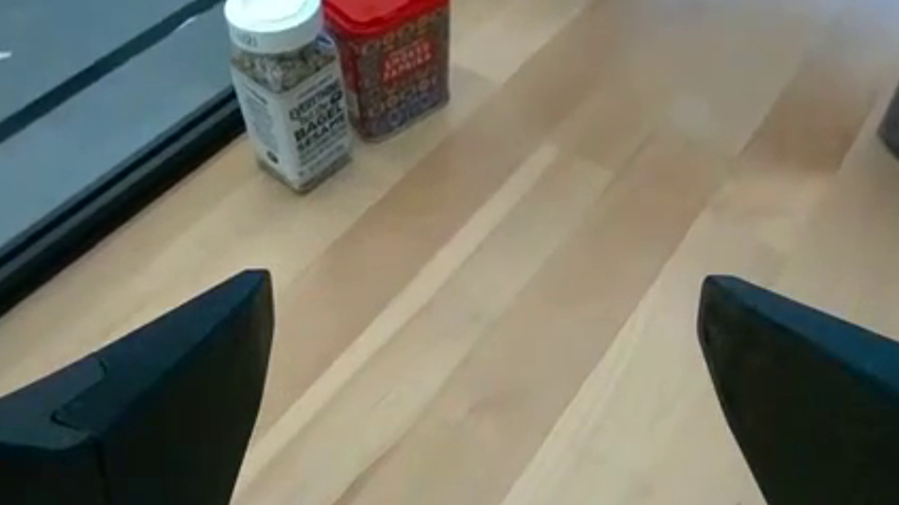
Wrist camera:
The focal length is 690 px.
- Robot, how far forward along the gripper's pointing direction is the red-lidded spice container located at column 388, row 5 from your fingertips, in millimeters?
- 273 millimeters.
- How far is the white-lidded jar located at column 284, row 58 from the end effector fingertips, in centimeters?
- 23.4 centimeters.
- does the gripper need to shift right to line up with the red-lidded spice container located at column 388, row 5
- Nope.
